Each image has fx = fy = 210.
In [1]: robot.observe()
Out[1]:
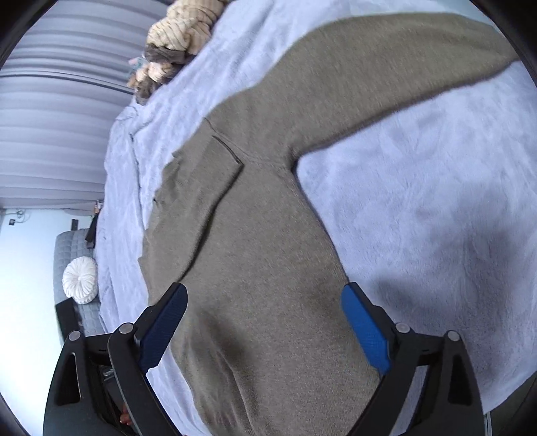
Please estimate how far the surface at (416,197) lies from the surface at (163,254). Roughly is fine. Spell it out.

fifteen inches

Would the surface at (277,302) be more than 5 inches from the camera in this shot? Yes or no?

yes

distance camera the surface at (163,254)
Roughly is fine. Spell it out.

fourteen inches

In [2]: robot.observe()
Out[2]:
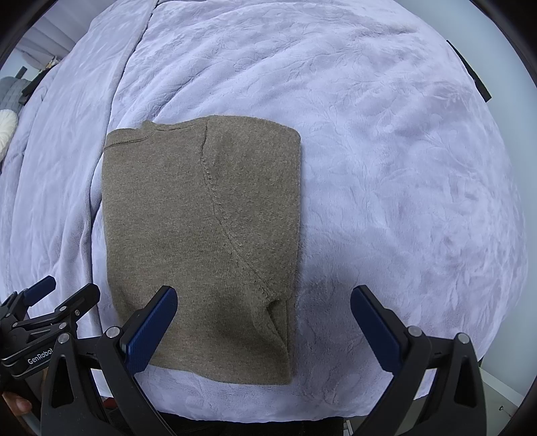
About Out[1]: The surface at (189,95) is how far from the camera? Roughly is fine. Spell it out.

thirteen inches

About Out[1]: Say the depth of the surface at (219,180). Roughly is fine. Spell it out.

ten inches

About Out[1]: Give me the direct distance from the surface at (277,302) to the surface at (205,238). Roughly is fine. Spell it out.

five inches

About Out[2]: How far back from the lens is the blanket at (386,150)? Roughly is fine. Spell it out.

seven inches

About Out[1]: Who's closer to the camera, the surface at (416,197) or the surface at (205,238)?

the surface at (416,197)

